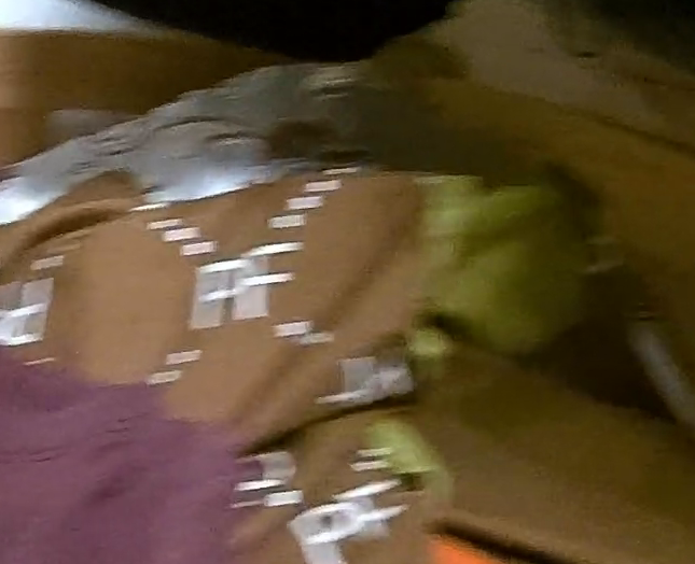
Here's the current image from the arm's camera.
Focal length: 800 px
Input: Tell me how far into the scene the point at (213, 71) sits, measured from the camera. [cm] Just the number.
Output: 55
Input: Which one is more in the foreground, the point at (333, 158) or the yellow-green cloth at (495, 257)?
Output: yellow-green cloth at (495, 257)
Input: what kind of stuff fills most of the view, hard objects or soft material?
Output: soft, rumpled fabric
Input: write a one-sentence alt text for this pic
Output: A blurry close-up of rumpled fabrics, including a brown patterned one, a purple one and some yellow-green material.
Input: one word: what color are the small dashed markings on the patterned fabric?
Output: white
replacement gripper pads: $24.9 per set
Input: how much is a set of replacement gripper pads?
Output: $24.9 per set
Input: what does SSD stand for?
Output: solid-state drive
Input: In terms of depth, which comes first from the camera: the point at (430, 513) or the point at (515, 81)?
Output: point at (430, 513)
